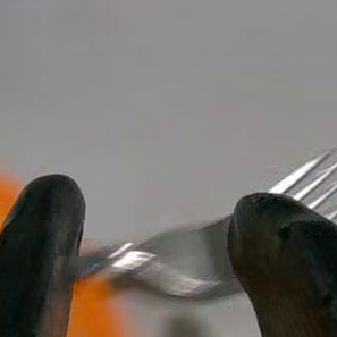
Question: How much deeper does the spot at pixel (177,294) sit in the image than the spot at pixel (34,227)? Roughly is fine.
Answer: 7 centimetres.

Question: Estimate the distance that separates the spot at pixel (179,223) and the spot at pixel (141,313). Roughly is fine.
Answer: 4 centimetres.

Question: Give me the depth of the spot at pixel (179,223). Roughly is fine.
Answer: 17 centimetres.

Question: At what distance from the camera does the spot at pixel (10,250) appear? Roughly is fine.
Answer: 7 centimetres.

